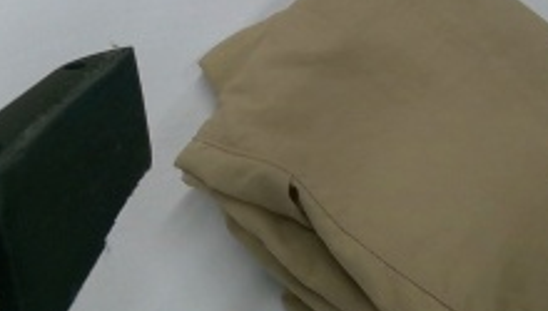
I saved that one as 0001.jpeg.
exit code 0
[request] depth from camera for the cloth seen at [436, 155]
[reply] 7.0 inches, roughly.
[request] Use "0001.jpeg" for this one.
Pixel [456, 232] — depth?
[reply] Depth: 6.2 inches.
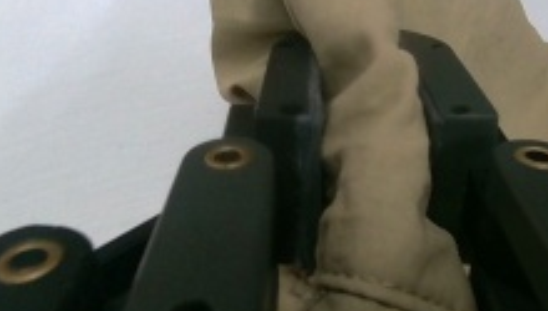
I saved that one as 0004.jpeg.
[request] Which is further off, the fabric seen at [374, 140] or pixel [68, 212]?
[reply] Pixel [68, 212] sits farther back.
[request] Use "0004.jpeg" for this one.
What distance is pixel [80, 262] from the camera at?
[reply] 2.6 inches from the camera.
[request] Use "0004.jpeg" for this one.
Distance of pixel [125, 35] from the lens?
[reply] Maybe 9.0 inches.
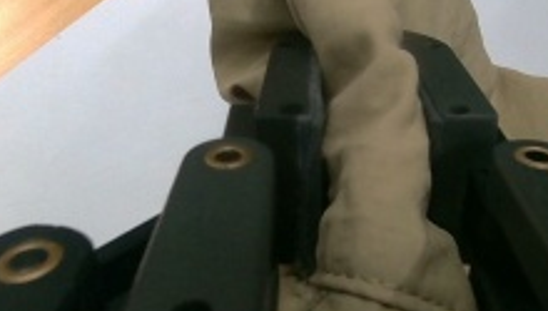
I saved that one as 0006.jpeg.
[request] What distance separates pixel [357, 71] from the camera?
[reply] 3.9 inches.
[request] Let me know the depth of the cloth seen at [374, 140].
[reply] I'd say 3.5 inches.
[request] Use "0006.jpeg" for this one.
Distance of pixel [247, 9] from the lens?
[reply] It's roughly 4.9 inches from the lens.
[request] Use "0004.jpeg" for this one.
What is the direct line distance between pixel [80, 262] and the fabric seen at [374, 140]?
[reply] 1.9 inches or so.
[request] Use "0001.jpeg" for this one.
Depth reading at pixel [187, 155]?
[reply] Depth: 7.0 inches.
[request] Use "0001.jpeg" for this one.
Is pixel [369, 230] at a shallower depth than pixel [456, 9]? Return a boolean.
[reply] True
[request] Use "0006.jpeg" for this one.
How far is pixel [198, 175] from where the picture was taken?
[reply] Looks like 3.0 inches.
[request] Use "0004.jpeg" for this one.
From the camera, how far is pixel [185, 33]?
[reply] Looks like 9.2 inches.
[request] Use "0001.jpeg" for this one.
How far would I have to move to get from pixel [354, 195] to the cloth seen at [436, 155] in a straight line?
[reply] About 1.4 inches.
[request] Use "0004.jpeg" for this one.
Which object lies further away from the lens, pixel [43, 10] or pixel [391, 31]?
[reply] Probably pixel [43, 10].
